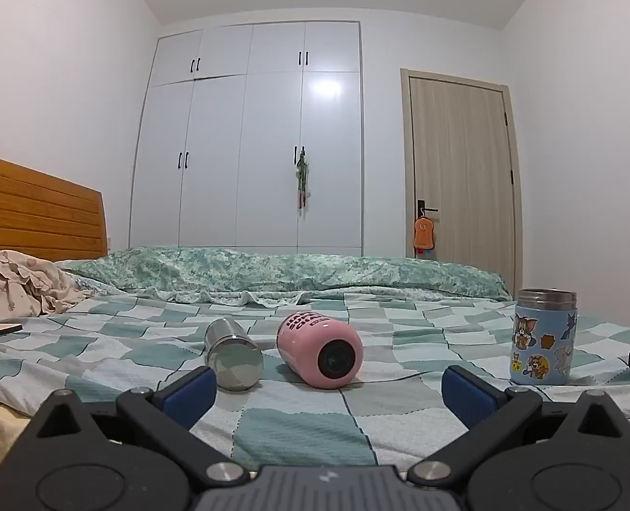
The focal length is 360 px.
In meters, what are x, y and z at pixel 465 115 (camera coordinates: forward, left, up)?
(2.331, -1.095, 1.061)

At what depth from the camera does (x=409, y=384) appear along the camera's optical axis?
0.367 m

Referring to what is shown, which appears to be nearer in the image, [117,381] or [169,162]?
[117,381]

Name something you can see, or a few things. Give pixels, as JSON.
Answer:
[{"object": "wooden slatted headboard", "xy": [23, 212]}]

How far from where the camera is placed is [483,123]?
7.629 feet

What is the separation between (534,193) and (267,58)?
2.182 meters

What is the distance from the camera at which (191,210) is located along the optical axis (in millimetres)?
2366

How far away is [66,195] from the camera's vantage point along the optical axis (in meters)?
1.563

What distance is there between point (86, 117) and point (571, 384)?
2415 millimetres

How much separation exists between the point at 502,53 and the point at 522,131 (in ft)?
2.561

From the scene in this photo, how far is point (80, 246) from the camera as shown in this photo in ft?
5.466

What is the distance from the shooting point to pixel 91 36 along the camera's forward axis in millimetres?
1557

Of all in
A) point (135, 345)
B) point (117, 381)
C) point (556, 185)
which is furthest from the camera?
point (556, 185)

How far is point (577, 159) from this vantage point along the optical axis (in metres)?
1.635

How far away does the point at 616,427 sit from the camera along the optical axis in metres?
0.055

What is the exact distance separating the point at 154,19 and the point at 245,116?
4.356ft

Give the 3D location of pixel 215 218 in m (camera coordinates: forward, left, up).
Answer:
(2.357, 0.679, 0.259)

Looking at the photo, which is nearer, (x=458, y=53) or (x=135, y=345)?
(x=135, y=345)
